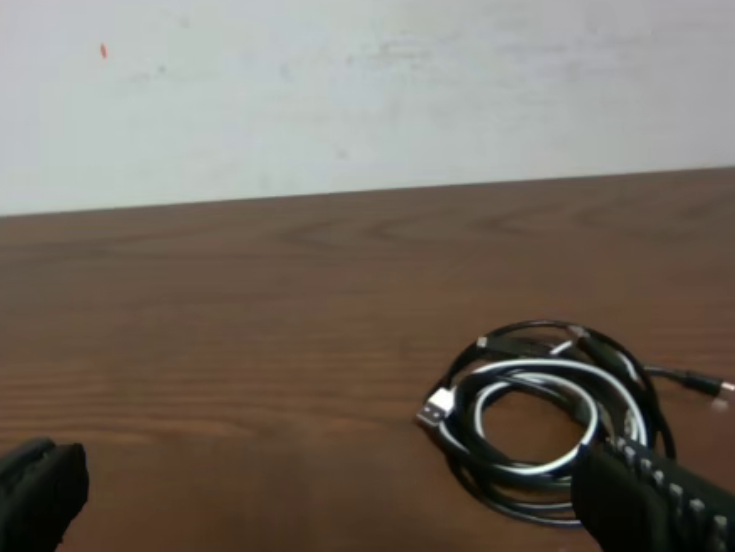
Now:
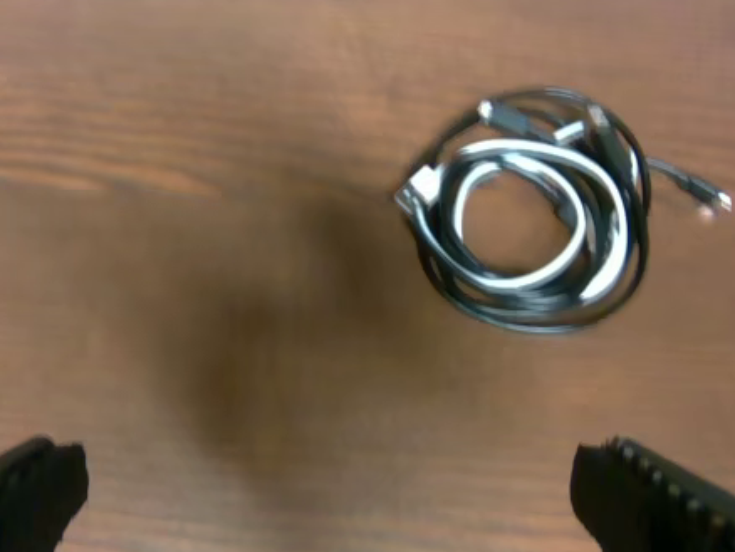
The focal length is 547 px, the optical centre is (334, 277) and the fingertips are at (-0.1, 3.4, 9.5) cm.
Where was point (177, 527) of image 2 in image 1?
out of view
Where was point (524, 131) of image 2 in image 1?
[522, 353]
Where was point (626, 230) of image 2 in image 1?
[641, 415]
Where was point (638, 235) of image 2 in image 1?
[657, 423]
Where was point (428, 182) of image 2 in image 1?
[445, 398]
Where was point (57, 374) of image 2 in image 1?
out of view
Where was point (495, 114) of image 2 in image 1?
[492, 343]
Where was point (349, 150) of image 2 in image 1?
[370, 391]
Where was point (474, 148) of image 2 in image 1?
[480, 370]
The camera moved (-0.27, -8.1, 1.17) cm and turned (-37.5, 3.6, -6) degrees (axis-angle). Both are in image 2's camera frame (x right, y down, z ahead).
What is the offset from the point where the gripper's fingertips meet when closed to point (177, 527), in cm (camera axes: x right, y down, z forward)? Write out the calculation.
Match in image 1: out of view, so can't triangulate
Depth ~ 23.5 cm
Right of the camera = (x - centre x) * depth / focal length = (177 - 334) * 23.5 / 547 = -6.7 cm
Down from the camera = (y - centre y) * depth / focal length = (527 - 277) * 23.5 / 547 = 10.7 cm
Offset = (right, down, depth) - fingertips = (-6.7, 10.7, 23.5) - (-0.1, 3.4, 9.5) = (-6.6, 7.3, 14.0) cm
Is that point where the fingertips would close? no
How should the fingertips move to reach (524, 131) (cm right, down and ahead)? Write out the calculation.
Match in image 1: (522, 353)
Lens distortion: small
With the camera's turn undone = (522, 353) rotated by (37.5, -3.6, 6) degrees = (515, -9)
Parallax in y = -9 - 131 = -140 px
Pixels from centre = -9 - 277 = -286 px
Depth = (focal length * move down - pixels from centre * move ahead) / parallax = (547 * (-8.1) - (-286) * 1.17) / (-140) = (-4430.7 - (-334.62)) / (-140) = -4096.08 / (-140) = 29.3 cm
Right of the camera = (x - centre x) * depth / focal length = (524 - 334) * 29.3 / 547 = 10.2 cm
Down from the camera = (y - centre y) * depth / focal length = (131 - 277) * 29.3 / 547 = -7.8 cm
Offset = (right, down, depth) - fingertips = (10.2, -7.8, 29.3) - (-0.1, 3.4, 9.5) = (10.3, -11.2, 19.8) cm
Is that point where the fingertips would close? no
